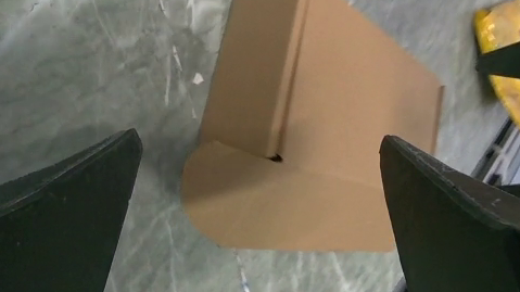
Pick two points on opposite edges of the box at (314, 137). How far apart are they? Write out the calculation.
True span ≈ 13.2 cm
Edge pixels: (283, 248), (352, 7)
Apparent span = sqrt((352 - 283)^2 + (248 - 7)^2) = 251 px
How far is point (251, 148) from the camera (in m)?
0.192
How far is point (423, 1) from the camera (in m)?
0.422
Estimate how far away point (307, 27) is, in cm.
20.1
